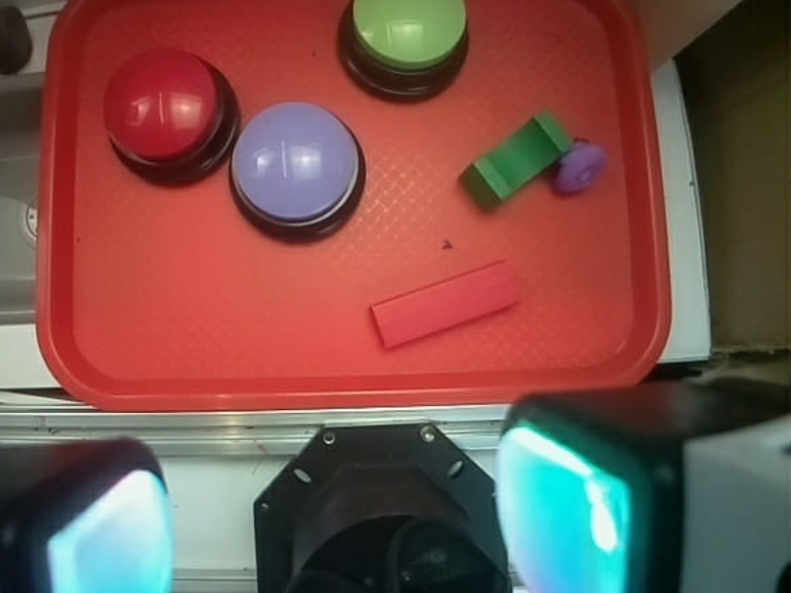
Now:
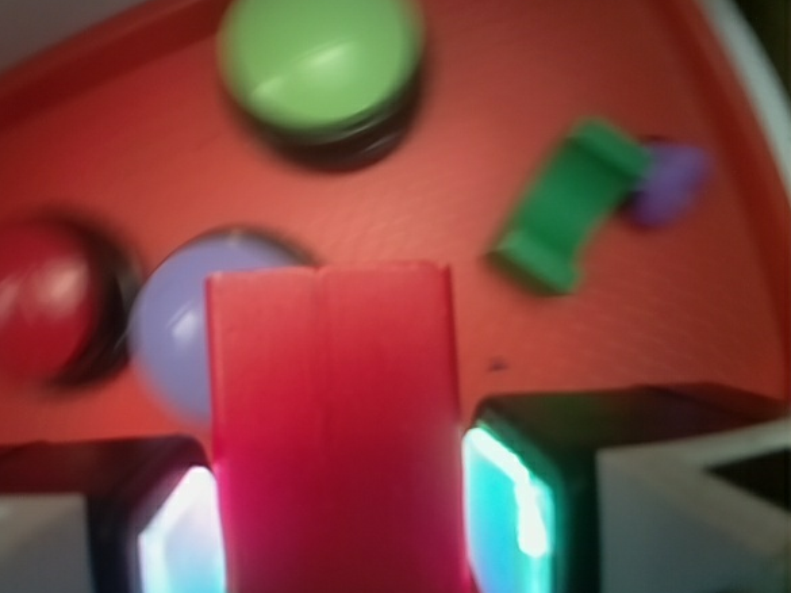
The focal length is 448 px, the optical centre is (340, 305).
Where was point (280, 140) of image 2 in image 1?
[361, 65]
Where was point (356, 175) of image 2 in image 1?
[397, 106]
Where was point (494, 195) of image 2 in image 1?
[476, 146]
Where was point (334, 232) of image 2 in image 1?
[373, 135]
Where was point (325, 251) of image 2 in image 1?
[363, 145]
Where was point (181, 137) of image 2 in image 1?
[294, 45]
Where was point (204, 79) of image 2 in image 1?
[320, 15]
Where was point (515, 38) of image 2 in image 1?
[518, 60]
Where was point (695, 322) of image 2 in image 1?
[576, 261]
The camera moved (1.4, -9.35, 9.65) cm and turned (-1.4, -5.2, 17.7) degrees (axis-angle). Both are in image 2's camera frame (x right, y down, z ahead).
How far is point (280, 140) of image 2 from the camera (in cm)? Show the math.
Match in image 1: (361, 65)
Lens distortion: small
Corrected for the turn = (361, 65) rotated by (1.4, 5.2, -17.7) degrees = (325, 49)
Parallax in y = 49 − 140 = -91 px
Pixels from centre = 49 − 305 = -256 px
Depth = (focal length × move down − pixels from centre × move ahead) ÷ parallax = (448 × (-9.35) − (-256) × 9.65) ÷ (-91) = (-4188.8 − (-2470.4)) ÷ (-91) = -1718.4 ÷ (-91) = 18.9 cm
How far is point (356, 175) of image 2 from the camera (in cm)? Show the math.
Match in image 1: (397, 106)
Lens distortion: small
Corrected for the turn = (397, 106) rotated by (1.4, 5.2, -17.7) degrees = (372, 77)
Parallax in y = 77 − 175 = -98 px
Pixels from centre = 77 − 305 = -228 px
Depth = (focal length × move down − pixels from centre × move ahead) ÷ parallax = (448 × (-9.35) − (-228) × 9.65) ÷ (-98) = (-4188.8 − (-2200.2)) ÷ (-98) = -1988.6 ÷ (-98) = 20.3 cm
